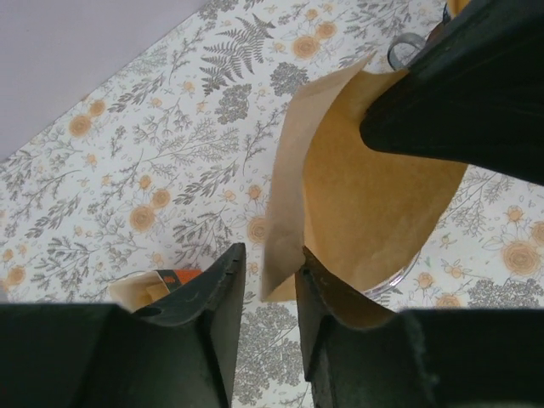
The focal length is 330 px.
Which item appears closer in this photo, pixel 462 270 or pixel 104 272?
pixel 462 270

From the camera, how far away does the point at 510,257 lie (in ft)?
1.325

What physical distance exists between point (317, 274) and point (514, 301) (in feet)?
1.351

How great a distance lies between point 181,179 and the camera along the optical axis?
496mm

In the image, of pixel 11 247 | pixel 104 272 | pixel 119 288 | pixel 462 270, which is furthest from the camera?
pixel 11 247

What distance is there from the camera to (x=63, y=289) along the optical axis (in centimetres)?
49.3

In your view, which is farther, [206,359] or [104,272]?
[104,272]

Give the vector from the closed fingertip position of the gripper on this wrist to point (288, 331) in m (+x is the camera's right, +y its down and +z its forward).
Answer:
(0.022, 0.142, 0.280)

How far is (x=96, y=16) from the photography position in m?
0.462

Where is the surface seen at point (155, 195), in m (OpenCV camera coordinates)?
(-0.178, -0.018, 0.498)

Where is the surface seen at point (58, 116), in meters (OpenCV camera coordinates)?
(-0.363, -0.153, 0.554)

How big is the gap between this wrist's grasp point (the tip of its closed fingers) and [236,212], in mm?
327

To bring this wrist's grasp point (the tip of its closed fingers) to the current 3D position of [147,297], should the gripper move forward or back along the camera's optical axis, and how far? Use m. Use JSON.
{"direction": "forward", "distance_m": 0.201}

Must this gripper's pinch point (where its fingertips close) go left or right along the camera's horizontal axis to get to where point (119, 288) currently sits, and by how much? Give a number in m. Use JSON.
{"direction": "left", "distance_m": 0.160}

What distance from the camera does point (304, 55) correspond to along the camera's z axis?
503 mm

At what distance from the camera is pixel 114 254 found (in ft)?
1.608

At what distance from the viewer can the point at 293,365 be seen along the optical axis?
420mm

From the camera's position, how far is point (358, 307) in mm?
77

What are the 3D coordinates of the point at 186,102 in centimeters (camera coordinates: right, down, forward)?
(-13.7, -16.5, 52.1)

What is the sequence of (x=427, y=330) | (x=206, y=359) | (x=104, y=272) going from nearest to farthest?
1. (x=427, y=330)
2. (x=206, y=359)
3. (x=104, y=272)

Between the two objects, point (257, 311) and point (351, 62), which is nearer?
point (257, 311)

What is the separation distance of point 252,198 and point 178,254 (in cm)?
13.3

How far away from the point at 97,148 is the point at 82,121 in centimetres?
5.9

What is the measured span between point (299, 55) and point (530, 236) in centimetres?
39.9

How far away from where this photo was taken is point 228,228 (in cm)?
47.0

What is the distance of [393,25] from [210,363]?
1.823ft

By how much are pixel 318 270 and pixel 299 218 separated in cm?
2.1
